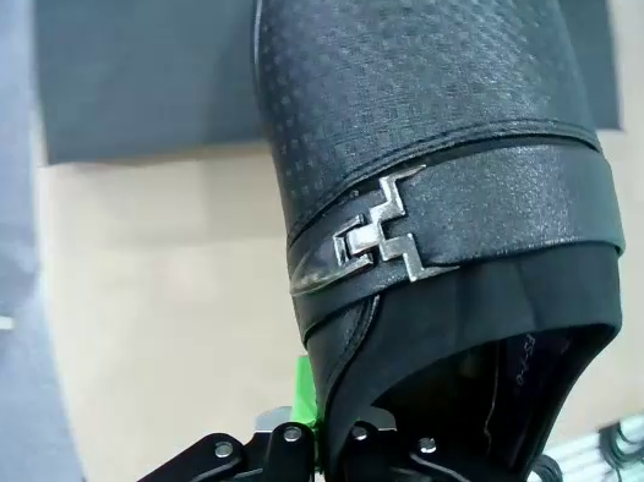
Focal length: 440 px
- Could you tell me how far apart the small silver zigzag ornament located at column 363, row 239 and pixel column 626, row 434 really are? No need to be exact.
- 74cm
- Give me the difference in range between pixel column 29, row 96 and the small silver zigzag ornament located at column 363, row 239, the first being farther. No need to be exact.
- 107cm
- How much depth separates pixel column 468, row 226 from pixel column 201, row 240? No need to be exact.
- 28cm
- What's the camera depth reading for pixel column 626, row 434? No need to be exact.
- 55cm
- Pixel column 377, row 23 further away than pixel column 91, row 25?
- no
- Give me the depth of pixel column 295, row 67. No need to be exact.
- 11cm
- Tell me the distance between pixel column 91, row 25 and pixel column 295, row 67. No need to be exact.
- 25cm
